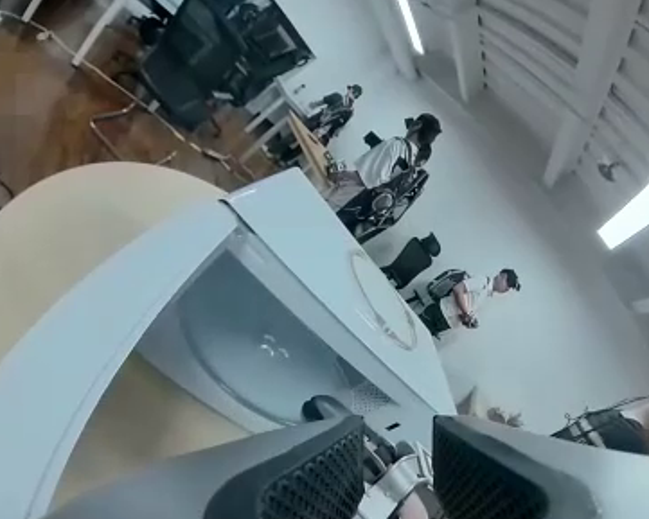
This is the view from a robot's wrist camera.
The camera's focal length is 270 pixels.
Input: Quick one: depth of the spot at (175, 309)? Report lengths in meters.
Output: 0.368
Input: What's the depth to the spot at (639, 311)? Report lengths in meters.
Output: 1.485
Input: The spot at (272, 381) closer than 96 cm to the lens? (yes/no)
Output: Yes
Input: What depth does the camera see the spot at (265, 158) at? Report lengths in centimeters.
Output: 366.7
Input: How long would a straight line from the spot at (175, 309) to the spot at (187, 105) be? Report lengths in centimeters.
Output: 157.4
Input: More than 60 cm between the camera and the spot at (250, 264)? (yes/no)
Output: No
